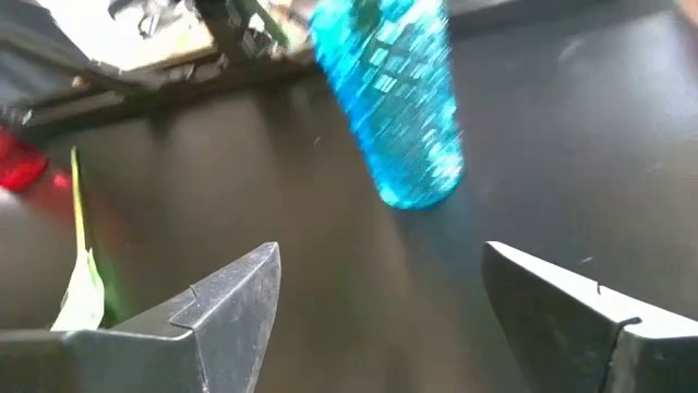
- What's the distance from my viewpoint to the spot at column 527, row 18 (inches)? Use a full sentence.
- The distance from the camera to the spot at column 527, row 18 is 11 in.
- What depth would a depth sensor at the camera report for the vase @ column 398, row 99 (inches)? Use a full sentence.
- From where the picture was taken, the vase @ column 398, row 99 is about 6 in away.
- Give me the depth of the spot at column 601, row 45. (in inches) Use a full sentence.
- From the lens, the spot at column 601, row 45 is about 10 in away.
- Next, the distance between the spot at column 573, row 179 and the vase @ column 398, row 99. (in inches) Use a full sentence.
- The spot at column 573, row 179 and the vase @ column 398, row 99 sit about 4 in from each other.
- Identify whichever of the spot at column 501, row 358 and the spot at column 382, row 233 lies farther from the camera. Use a full sentence.
- Of the two, the spot at column 501, row 358 and the spot at column 382, row 233, the farther is the spot at column 382, row 233.
